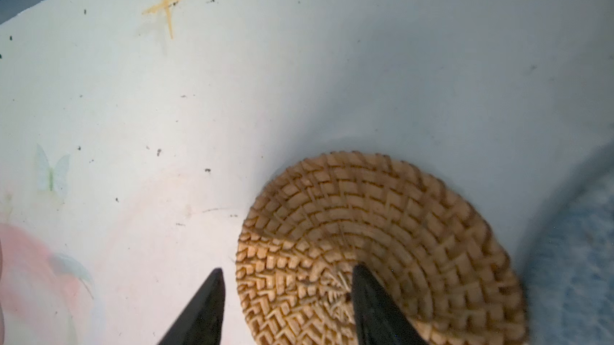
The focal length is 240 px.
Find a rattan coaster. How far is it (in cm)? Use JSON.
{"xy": [350, 207], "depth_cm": 9.6}
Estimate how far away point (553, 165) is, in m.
0.078
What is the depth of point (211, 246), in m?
0.128
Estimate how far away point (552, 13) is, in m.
0.077
